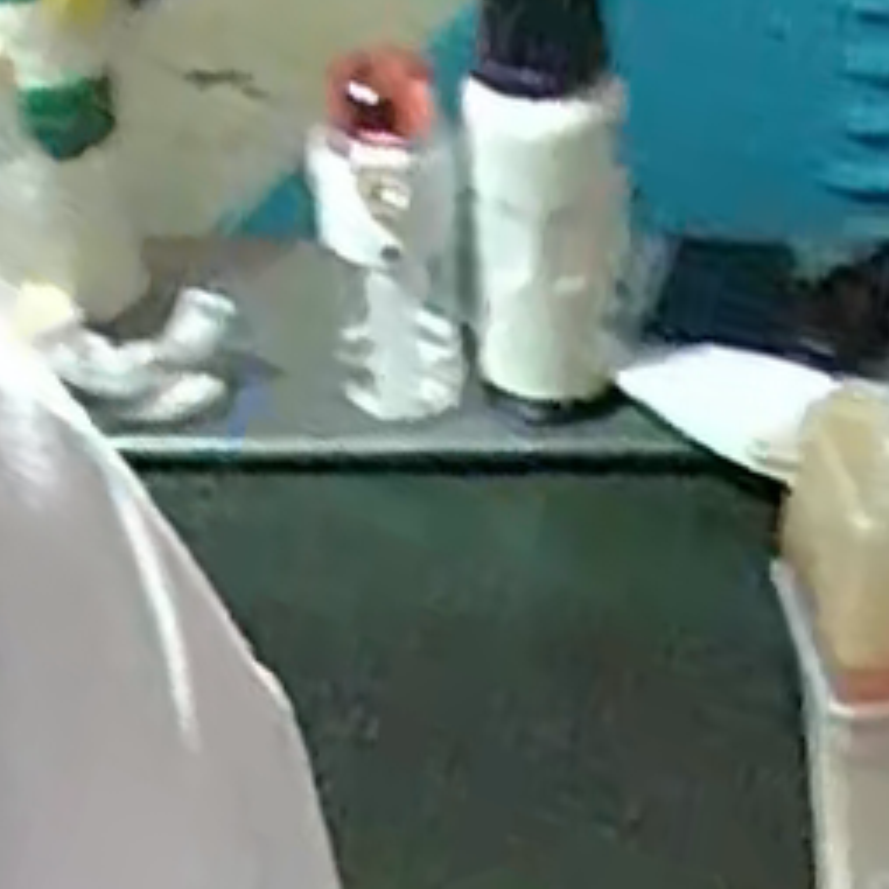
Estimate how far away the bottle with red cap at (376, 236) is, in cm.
109.0
